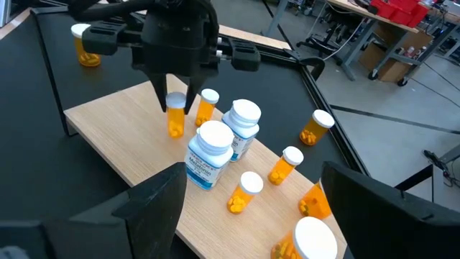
- Any idea how wide the small orange bottle at (321, 122) is, in millimeters?
- 39 millimeters
- What's the white bottle at (210, 151)'s width, in millimeters?
- 49 millimeters
- So how long's the small orange bottle at (321, 122), in millimeters?
- 78 millimeters
- Kindly provide the distance between the small orange bottle at (321, 122) and the white cap at (315, 243). Give it in millimeters.
- 283 millimeters
- Which one is closer up, the small orange bottle at (321, 122) or the white bottle at (210, 151)?
- The white bottle
